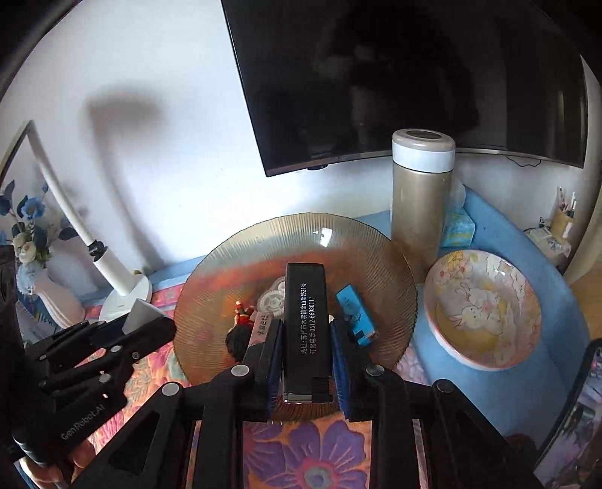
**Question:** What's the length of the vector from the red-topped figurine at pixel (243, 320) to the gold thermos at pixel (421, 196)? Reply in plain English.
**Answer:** The real-world distance between the red-topped figurine at pixel (243, 320) and the gold thermos at pixel (421, 196) is approximately 24 centimeters.

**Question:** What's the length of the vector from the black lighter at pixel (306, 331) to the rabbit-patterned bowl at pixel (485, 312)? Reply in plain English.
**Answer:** The real-world distance between the black lighter at pixel (306, 331) and the rabbit-patterned bowl at pixel (485, 312) is approximately 27 centimeters.

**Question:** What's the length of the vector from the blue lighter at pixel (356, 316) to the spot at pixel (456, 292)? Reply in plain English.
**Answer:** The real-world distance between the blue lighter at pixel (356, 316) and the spot at pixel (456, 292) is approximately 15 centimeters.

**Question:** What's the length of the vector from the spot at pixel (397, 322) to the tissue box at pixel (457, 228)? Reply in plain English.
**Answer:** The real-world distance between the spot at pixel (397, 322) and the tissue box at pixel (457, 228) is approximately 21 centimeters.

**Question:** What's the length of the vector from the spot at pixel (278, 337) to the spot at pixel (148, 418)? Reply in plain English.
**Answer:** The real-world distance between the spot at pixel (278, 337) and the spot at pixel (148, 418) is approximately 7 centimeters.

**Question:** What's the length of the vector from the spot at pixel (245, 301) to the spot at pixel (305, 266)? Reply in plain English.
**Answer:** The real-world distance between the spot at pixel (245, 301) and the spot at pixel (305, 266) is approximately 20 centimeters.

